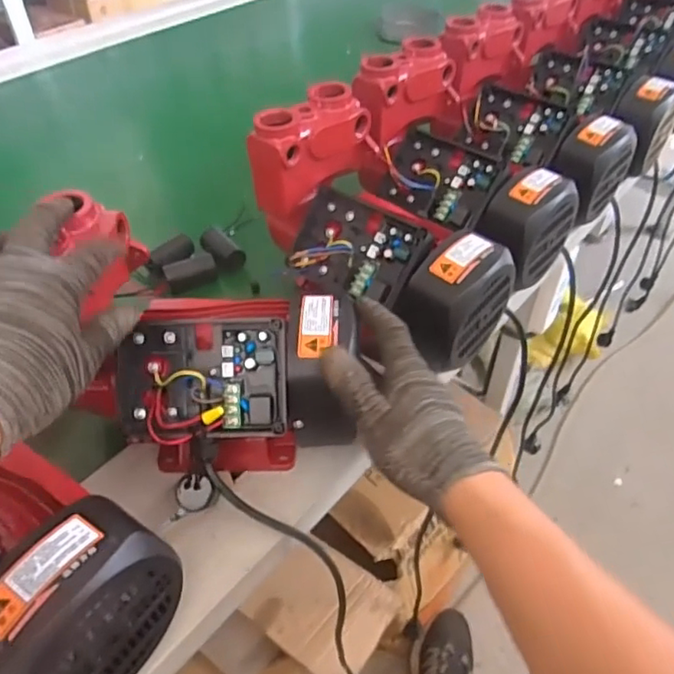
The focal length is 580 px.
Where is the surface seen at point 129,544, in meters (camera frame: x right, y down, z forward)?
(-0.121, 0.121, 0.336)

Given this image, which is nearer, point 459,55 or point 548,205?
point 548,205

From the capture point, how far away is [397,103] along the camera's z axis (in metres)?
0.609

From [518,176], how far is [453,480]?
36.5cm

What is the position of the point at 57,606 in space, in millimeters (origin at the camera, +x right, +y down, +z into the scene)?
(-148, 143, 306)

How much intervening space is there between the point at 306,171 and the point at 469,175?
172mm

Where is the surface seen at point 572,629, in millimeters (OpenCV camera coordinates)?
(129, 160, 316)

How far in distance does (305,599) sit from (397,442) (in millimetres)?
520

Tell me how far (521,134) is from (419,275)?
0.996 feet

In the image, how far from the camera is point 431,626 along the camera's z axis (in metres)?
0.992

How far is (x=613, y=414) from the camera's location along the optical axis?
137.7cm

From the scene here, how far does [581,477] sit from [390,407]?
113.9cm

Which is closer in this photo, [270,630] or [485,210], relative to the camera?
[485,210]

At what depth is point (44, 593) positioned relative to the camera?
0.307 metres

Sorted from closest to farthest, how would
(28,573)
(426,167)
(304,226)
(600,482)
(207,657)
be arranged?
1. (28,573)
2. (304,226)
3. (426,167)
4. (207,657)
5. (600,482)

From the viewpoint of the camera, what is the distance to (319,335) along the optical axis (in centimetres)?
43.7

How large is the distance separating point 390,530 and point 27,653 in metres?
0.695

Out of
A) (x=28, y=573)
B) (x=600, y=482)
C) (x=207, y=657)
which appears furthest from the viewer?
(x=600, y=482)

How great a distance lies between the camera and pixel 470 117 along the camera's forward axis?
0.711 m

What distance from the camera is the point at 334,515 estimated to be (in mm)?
934

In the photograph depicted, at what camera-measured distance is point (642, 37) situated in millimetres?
836

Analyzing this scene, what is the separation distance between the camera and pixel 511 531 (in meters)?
0.343

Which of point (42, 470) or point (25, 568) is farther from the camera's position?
point (42, 470)
